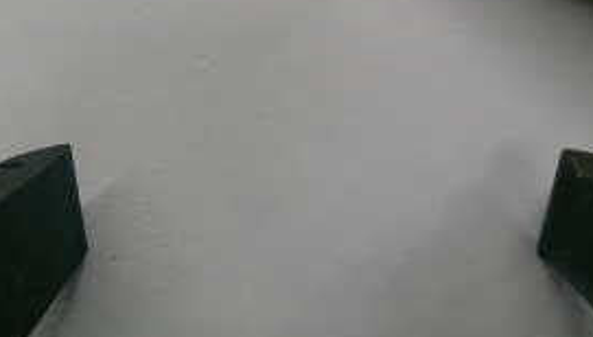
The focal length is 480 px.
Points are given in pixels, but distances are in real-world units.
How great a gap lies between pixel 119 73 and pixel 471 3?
9.4 cm

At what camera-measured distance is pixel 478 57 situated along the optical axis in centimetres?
12.2

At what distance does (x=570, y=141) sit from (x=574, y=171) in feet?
0.135

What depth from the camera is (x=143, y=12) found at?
12.2 centimetres

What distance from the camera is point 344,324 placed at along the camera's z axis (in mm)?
92

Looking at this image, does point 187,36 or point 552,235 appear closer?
point 552,235

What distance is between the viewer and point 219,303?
92 mm

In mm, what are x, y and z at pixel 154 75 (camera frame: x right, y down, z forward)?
(-34, -22, 114)

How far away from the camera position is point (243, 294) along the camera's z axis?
93 millimetres

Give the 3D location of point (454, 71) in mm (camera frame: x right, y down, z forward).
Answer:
(39, -24, 120)

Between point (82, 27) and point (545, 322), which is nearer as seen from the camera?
point (545, 322)

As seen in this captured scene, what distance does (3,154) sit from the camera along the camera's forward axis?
0.104m

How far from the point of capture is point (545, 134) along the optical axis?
0.371 ft

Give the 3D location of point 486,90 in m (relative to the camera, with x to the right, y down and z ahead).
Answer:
(0.046, -0.019, 0.118)

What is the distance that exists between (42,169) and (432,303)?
7.5 cm

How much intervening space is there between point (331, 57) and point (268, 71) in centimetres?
1.6

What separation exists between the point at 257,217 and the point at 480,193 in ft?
0.162

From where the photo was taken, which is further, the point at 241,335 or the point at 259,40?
the point at 259,40

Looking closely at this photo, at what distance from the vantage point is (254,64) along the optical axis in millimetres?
117

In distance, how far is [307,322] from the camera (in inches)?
3.60

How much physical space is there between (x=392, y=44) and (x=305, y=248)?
2.29 inches
